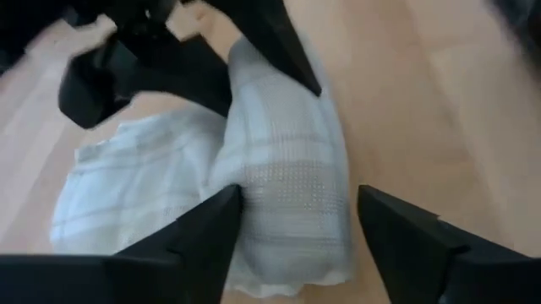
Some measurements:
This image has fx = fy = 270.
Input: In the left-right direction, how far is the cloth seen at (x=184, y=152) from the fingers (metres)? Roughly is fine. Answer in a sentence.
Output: With respect to the gripper tips, the lateral displacement of the cloth seen at (x=184, y=152) is 0.08 metres to the left.
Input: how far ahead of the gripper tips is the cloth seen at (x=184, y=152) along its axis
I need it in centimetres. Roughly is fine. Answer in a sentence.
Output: Projected onto the approach axis, the distance from the fingertips to the cloth seen at (x=184, y=152) comes to 11 centimetres.
